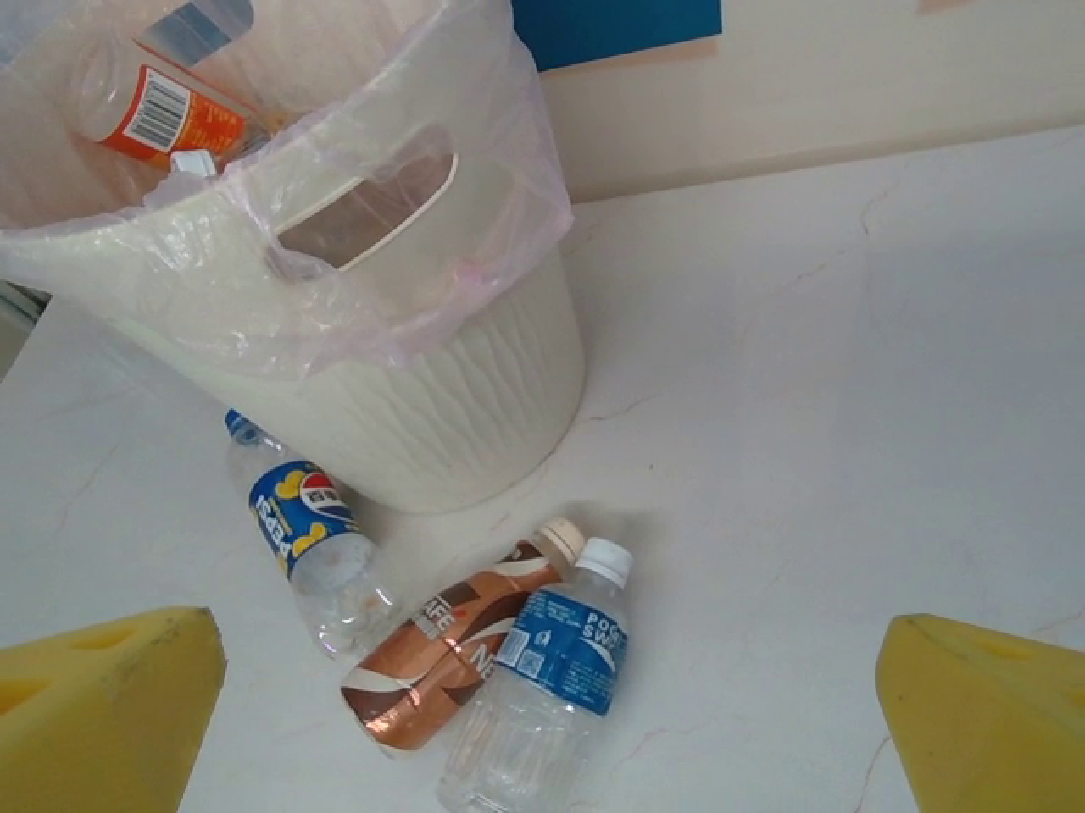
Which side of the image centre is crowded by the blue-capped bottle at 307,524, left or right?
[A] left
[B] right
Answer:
A
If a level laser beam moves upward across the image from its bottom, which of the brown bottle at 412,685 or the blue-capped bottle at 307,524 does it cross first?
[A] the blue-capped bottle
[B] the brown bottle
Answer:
B
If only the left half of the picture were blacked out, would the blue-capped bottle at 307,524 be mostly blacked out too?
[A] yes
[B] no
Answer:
A
